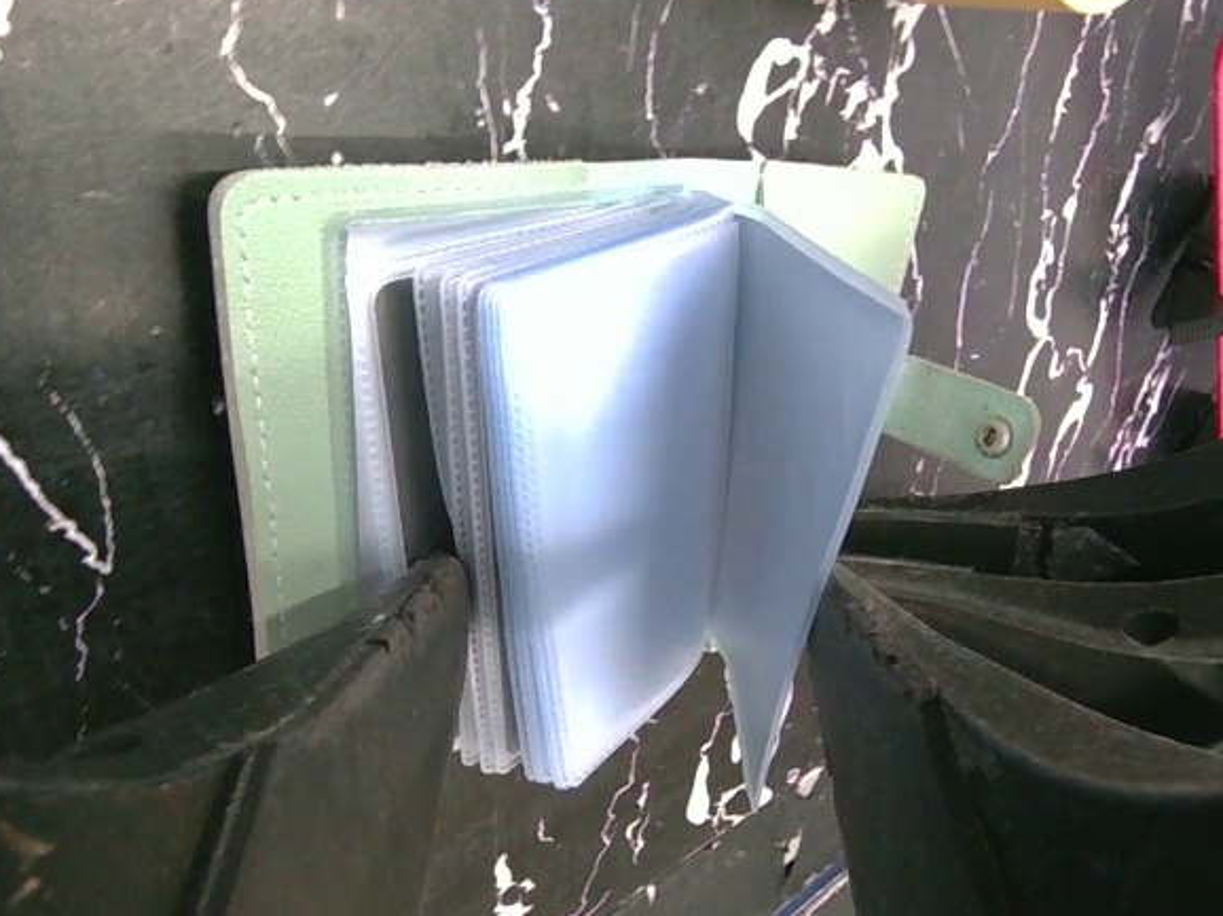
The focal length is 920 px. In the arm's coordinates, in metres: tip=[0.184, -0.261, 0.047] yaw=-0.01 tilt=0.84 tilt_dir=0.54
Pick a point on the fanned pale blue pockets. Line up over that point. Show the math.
Fanned pale blue pockets: pixel (618, 462)
Where the gripper would land: (611, 564)
Offset right in the image ≈ 0.004 m
Offset up in the image ≈ 0.017 m
Image right, in the arm's axes = (cos(yaw), sin(yaw)) = (cos(-0.01), sin(-0.01)) = (1.000, -0.010)
Image up, in the arm's axes = (-sin(yaw), cos(yaw)) = (0.010, 1.000)
Move = offset right · image right + offset up · image up = 0.004 · (1.000, -0.010) + 0.017 · (0.010, 1.000) = (0.004, 0.017) m
New position = tip + move = (0.184, -0.261) + (0.004, 0.017) = (0.188, -0.244) m
Distance to move = √(0.004² + 0.017²) = 0.017 m
Lined up to begin with (within 0.02 m)? 0.017 < 0.02, so yes
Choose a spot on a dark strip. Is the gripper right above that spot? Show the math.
Dark strip: pixel (390, 417)
Where the gripper would land: (611, 564)
Offset right in the image ≈ -0.028 m
Offset up in the image ≈ 0.030 m
Image right, in the arm's axes = (cos(yaw), sin(yaw)) = (cos(-0.01), sin(-0.01)) = (1.000, -0.010)
Image up, in the arm's axes = (-sin(yaw), cos(yaw)) = (0.010, 1.000)
Move = offset right · image right + offset up · image up = -0.028 · (1.000, -0.010) + 0.030 · (0.010, 1.000) = (-0.028, 0.030) m
New position = tip + move = (0.184, -0.261) + (-0.028, 0.030) = (0.156, -0.231) m
Distance to move = √((-0.028)² + 0.030²) = 0.041 m
Lined up (within 0.02 m)? 0.041 ≥ 0.02, so no
